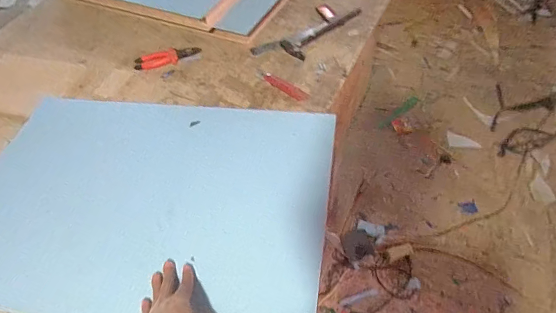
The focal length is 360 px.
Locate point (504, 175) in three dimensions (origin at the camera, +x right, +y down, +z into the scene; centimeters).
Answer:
(101.9, 8.7, 161.6)

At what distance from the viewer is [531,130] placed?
1736mm

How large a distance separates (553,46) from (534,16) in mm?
259

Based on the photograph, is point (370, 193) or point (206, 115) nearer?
point (206, 115)

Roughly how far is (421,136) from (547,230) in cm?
65.4

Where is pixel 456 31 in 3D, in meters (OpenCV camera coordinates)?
(1.067, -0.746, 2.151)

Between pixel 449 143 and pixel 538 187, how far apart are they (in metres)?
0.400

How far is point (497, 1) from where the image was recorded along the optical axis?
7.226 feet

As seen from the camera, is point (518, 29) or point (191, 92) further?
point (518, 29)

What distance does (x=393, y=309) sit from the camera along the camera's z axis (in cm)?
129.3

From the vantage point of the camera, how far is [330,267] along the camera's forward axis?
142.5 centimetres

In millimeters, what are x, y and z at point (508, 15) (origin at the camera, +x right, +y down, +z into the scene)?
(1376, -844, 2145)

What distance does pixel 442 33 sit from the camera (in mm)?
2174

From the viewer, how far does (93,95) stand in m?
0.985

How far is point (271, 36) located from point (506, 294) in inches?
48.31

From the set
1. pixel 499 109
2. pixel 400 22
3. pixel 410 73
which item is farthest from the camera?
pixel 400 22

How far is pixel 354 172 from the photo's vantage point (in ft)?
5.570

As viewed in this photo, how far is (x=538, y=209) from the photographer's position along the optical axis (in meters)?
1.491

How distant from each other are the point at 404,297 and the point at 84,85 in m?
1.301

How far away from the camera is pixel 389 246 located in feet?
4.768

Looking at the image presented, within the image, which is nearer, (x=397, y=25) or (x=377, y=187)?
(x=377, y=187)

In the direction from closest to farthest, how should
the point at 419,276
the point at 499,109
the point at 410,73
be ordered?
the point at 419,276
the point at 499,109
the point at 410,73

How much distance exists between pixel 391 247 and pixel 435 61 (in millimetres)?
1209
